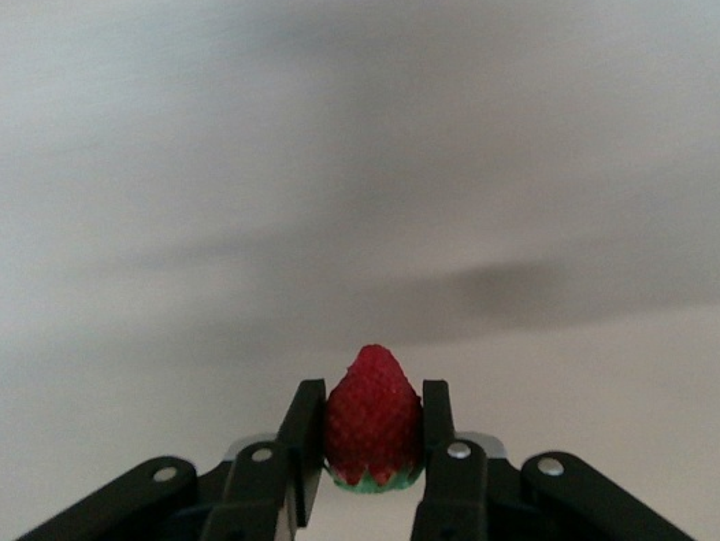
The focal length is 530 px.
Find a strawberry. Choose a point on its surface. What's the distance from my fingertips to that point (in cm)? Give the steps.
Where the fingertips would meet: at (373, 407), depth ≈ 16.4 cm
Strawberry: at (373, 423), depth ≈ 13.5 cm
Ahead = object depth − fingertip depth = 13.5 − 16.4 = -2.9 cm
Right of the fingertips ≈ 0.2 cm
Down from the fingertips ≈ -0.6 cm
Straight-line distance = √(ahead² + right² + down²) = √((-2.9)² + 0.2² + (-0.6)²) = 3.0 cm
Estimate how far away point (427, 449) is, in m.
0.12
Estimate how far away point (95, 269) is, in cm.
24.1
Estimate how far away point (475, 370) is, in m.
0.23
